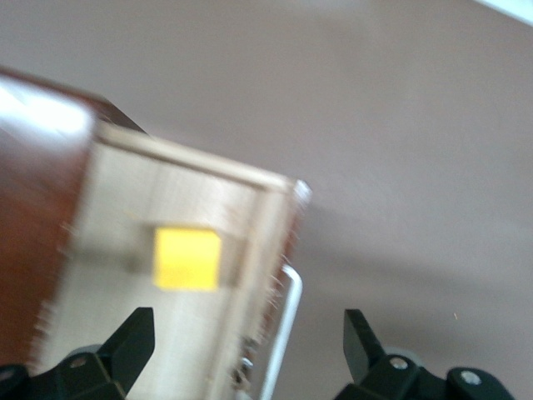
> how much do we shift the wrist sideways to center the fingers on the box at column 33, row 126
Reply in plain English.
The horizontal offset in the image from the tool tip to the box at column 33, row 126 is 140 mm to the left.
> What's the approach distance from the fingertips to the box at column 33, row 126? Reply in plain English.
The approach depth from the fingertips to the box at column 33, row 126 is about 49 mm.
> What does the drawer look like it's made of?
It looks like it's made of wood.
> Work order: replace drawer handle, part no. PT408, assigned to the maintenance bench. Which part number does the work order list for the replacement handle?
The work order lists part number PT408.
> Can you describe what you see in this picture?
A blurry, tilted view shows an open wooden drawer with a yellow block inside and a metal handle on its front, with two black gripper fingers at the bottom and a plain grey-beige surface behind.
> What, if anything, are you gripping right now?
Nothing
